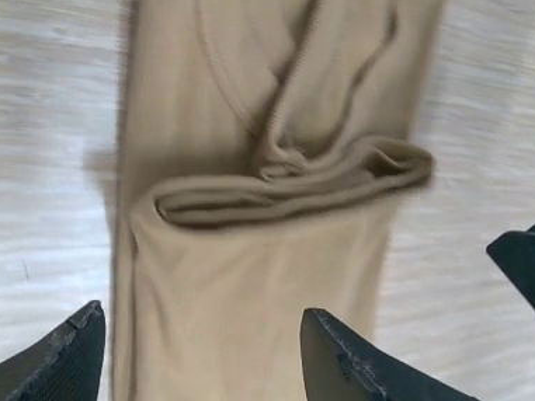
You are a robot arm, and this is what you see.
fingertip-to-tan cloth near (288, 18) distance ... 0.158 m
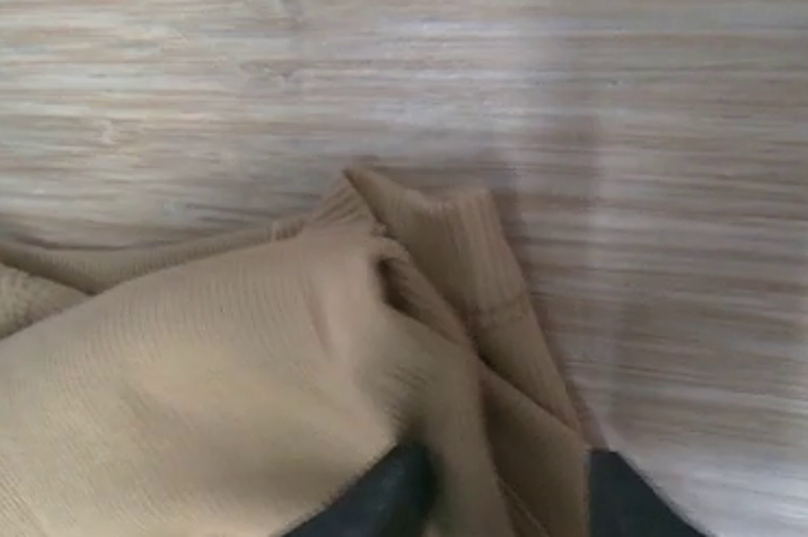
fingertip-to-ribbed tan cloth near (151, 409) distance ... 0.070 m
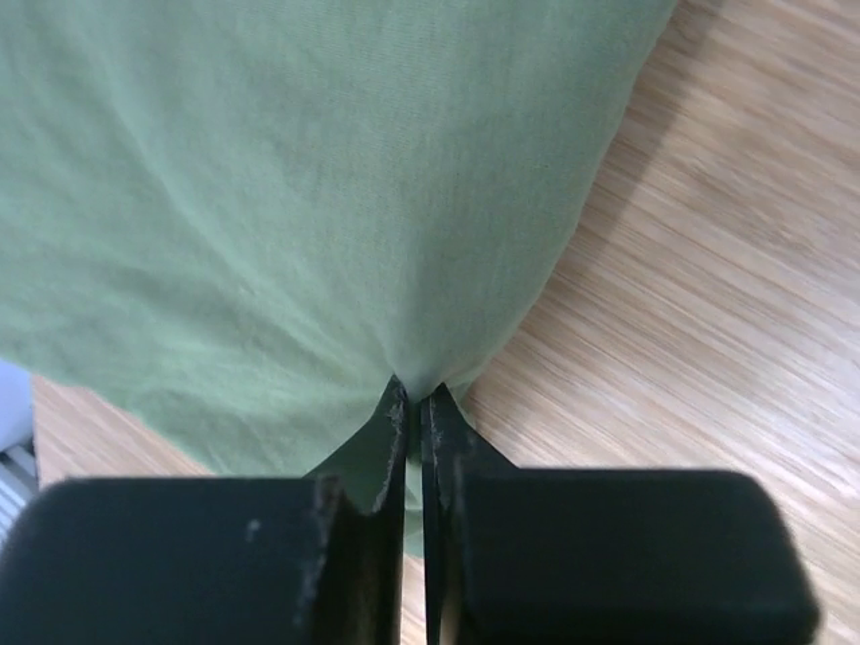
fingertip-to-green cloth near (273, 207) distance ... 0.074 m
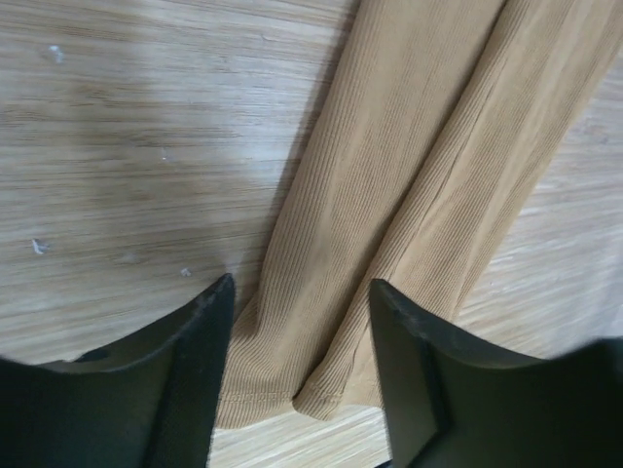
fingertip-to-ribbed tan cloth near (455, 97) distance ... 0.109 m
